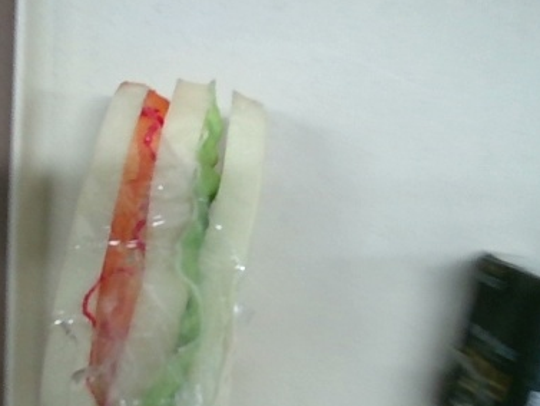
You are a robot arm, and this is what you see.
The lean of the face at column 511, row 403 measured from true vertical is 0°.
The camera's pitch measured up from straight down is 9°.
